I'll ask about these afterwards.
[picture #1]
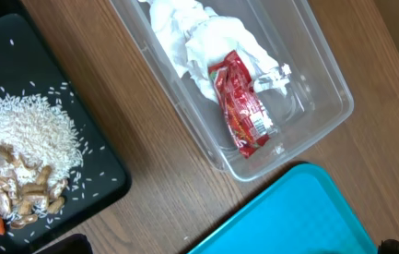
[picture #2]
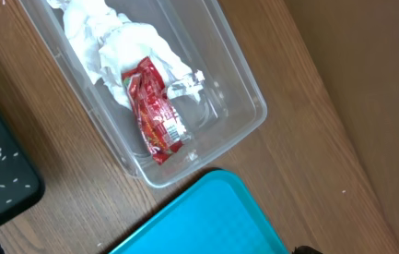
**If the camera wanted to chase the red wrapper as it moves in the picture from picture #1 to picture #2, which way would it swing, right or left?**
left

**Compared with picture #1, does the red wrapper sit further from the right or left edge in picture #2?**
right

